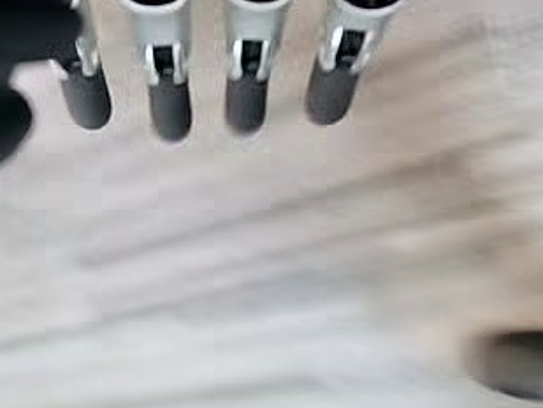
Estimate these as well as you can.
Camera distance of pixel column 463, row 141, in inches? ~22.3 in
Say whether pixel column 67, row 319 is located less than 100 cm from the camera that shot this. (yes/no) Yes
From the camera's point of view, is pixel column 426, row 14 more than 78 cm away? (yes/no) No
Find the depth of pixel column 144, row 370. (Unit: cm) ~64.2 cm
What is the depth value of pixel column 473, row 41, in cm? ~56.2 cm
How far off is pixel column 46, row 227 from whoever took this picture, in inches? ~26.6 in
